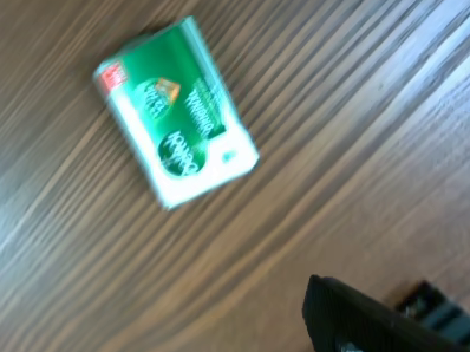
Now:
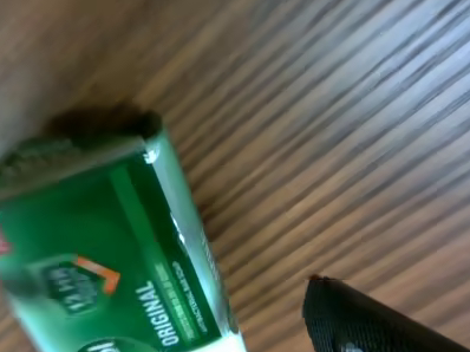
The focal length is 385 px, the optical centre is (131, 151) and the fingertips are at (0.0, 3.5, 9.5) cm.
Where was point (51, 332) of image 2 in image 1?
[147, 129]
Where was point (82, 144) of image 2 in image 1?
[155, 31]
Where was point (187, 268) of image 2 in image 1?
[211, 82]
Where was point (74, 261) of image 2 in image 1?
[158, 80]
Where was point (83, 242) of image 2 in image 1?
[161, 70]
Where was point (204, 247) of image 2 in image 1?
[220, 78]
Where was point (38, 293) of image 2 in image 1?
[139, 105]
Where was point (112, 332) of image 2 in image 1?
[178, 124]
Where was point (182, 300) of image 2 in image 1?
[210, 100]
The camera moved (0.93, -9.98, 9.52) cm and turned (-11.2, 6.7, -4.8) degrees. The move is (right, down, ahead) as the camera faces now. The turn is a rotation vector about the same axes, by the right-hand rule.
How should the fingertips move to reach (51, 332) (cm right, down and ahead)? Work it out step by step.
Same point in image 1: (147, 129)
Lens distortion: small
Without the rotation = (147, 129) rotated by (11.2, -6.7, 4.8) degrees = (107, 51)
Shift in y = 51 − 332 = -281 px
Pixels from centre = 51 − 151 = -100 px
Depth = (focal length × move down − pixels from centre × move ahead) ÷ shift = (385 × (-9.98) − (-100) × 9.52) ÷ (-281) = (-3842.3 − (-952)) ÷ (-281) = -2890.3 ÷ (-281) = 10.3 cm
Right of the camera = (x − centre x) × depth ÷ focal length = (51 − 131) × 10.3 ÷ 385 = -2.1 cm
Down from the camera = (y − centre y) × depth ÷ focal length = (332 − 151) × 10.3 ÷ 385 = 4.8 cm
From the fingertips = (right, down, depth) − fingertips = (-2.1, 4.8, 10.3) − (0.0, 3.5, 9.5) = (-2.1, 1.3, 0.8) cm
Between the fingers? maybe
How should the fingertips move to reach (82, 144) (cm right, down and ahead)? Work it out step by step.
Same point in image 1: (155, 31)
Lens distortion: small
Without the rotation = (155, 31) rotated by (11.2, -6.7, 4.8) degrees = (124, -57)
Shift in y = -57 − 144 = -201 px
Pixels from centre = -57 − 151 = -208 px
Depth = (focal length × move down − pixels from centre × move ahead) ÷ shift = (385 × (-9.98) − (-208) × 9.52) ÷ (-201) = (-3842.3 − (-1980.16)) ÷ (-201) = -1862.14 ÷ (-201) = 9.3 cm
Right of the camera = (x − centre x) × depth ÷ focal length = (82 − 131) × 9.3 ÷ 385 = -1.2 cm
Down from the camera = (y − centre y) × depth ÷ focal length = (144 − 151) × 9.3 ÷ 385 = -0.2 cm
From the fingertips = (right, down, depth) − fingertips = (-1.2, -0.2, 9.3) − (0.0, 3.5, 9.5) = (-1.2, -3.7, -0.2) cm
Between the fingers? no
